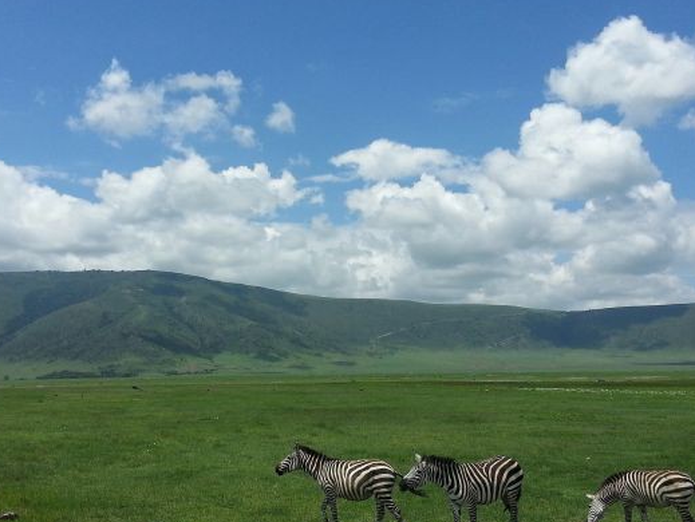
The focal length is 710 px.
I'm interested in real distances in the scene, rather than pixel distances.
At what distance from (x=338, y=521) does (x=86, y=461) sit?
1912 cm

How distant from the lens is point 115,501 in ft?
87.8

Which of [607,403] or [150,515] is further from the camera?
[607,403]

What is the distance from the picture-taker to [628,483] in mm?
22197

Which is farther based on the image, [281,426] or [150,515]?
[281,426]

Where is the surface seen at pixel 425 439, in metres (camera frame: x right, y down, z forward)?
(4.91, 11.38, 45.17)

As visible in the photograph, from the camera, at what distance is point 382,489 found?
2207cm

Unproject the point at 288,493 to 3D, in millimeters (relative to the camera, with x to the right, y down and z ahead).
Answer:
(-2407, 9482, 28910)

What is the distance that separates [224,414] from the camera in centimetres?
6762

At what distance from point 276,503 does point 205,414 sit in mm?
43619

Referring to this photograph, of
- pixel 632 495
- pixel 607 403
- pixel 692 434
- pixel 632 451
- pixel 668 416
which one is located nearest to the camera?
pixel 632 495

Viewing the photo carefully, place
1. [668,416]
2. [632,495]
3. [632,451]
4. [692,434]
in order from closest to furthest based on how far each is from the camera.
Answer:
[632,495], [632,451], [692,434], [668,416]

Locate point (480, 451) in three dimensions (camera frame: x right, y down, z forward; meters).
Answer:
(7.36, 10.66, 39.71)

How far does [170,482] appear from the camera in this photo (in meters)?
31.1

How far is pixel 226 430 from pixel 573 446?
24.2 metres

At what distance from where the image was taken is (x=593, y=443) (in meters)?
43.8

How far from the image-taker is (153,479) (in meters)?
31.7

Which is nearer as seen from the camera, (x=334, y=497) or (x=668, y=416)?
(x=334, y=497)

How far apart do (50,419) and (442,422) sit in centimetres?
3411

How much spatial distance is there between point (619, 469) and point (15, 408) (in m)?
65.3

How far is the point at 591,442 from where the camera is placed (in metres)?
44.5

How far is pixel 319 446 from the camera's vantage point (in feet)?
137

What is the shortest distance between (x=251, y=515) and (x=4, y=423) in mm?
41038
